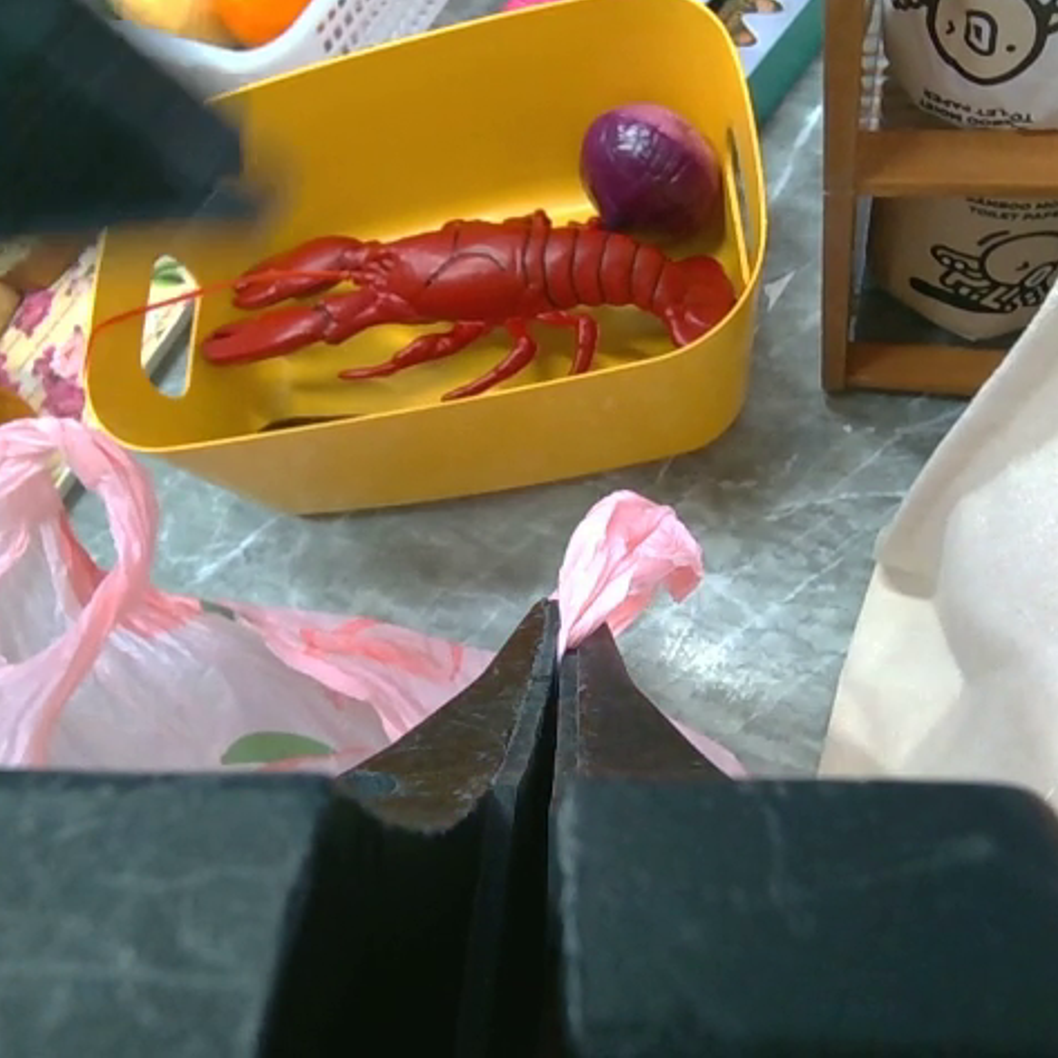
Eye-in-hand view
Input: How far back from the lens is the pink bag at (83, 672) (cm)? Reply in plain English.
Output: In camera coordinates, the pink bag at (83, 672) has a depth of 29.5 cm.
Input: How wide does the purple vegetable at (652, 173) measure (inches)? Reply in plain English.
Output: Width-wise, the purple vegetable at (652, 173) comes in at 2.7 in.
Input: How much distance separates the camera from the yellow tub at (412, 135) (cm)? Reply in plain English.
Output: Along the camera's viewing axis, the yellow tub at (412, 135) is 46.9 cm out.
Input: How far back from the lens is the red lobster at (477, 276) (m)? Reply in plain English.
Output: The red lobster at (477, 276) sits 0.427 m from the camera.
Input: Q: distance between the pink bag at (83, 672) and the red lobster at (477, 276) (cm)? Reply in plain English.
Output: As the crow flies, the pink bag at (83, 672) to the red lobster at (477, 276) is 24.4 cm.
